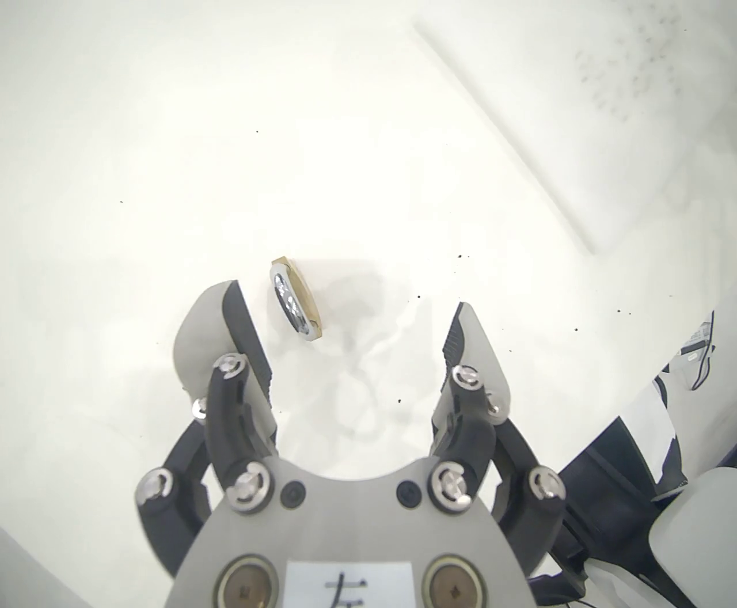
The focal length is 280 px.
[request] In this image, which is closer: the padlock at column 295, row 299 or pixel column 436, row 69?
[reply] The padlock at column 295, row 299.
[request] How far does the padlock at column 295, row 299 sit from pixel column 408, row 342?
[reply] 3.7 in.
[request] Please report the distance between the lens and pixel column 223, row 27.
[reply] 5.9 in.
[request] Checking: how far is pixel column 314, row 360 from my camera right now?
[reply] 7.1 in.
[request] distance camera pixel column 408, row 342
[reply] 7.3 in.
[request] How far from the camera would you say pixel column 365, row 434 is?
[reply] 7.5 in.
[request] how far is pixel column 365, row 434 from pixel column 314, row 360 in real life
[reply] 2.5 in.
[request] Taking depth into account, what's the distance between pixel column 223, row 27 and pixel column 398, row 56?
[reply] 4.2 in.
